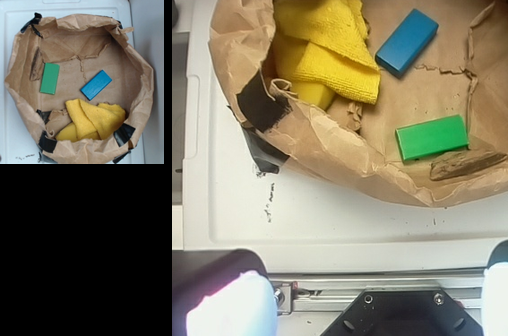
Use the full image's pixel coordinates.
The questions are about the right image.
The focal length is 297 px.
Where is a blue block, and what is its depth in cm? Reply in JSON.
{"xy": [407, 40], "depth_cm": 27.0}
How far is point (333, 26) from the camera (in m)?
0.24
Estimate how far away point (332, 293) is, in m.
0.27
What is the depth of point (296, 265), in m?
0.27
